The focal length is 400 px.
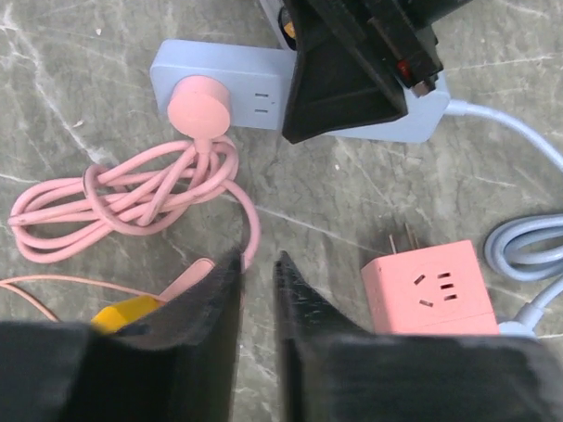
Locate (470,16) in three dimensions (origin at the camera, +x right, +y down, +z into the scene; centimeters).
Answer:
(14.9, -15.3, 31.5)

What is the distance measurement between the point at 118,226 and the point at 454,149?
0.249 m

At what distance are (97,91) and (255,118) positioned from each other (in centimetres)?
14.8

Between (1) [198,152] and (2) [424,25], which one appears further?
(1) [198,152]

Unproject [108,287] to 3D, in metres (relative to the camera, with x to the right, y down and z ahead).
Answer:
(-0.128, 0.057, 0.293)

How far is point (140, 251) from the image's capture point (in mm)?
296

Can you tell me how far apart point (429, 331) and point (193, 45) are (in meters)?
0.213

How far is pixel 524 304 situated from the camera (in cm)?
28.8

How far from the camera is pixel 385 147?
30.3 cm

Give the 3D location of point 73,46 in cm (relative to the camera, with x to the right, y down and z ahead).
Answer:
(-16.6, -13.1, 31.5)

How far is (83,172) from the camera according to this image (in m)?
0.303

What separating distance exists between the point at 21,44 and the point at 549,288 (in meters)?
0.443

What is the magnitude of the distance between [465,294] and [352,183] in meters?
0.112

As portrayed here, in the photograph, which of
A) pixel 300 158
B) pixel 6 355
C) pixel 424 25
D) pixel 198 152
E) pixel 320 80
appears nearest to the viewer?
pixel 6 355

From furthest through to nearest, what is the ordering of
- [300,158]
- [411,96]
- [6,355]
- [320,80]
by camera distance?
1. [300,158]
2. [411,96]
3. [320,80]
4. [6,355]

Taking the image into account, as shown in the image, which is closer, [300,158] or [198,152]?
[198,152]

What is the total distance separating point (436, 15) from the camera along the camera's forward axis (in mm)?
175

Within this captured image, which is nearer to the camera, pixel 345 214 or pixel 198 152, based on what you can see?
pixel 198 152

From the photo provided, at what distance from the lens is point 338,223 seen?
29.7cm

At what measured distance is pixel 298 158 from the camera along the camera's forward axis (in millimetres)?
303

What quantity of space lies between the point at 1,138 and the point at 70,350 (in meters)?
0.347

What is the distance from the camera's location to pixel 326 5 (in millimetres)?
160

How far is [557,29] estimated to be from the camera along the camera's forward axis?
0.313m
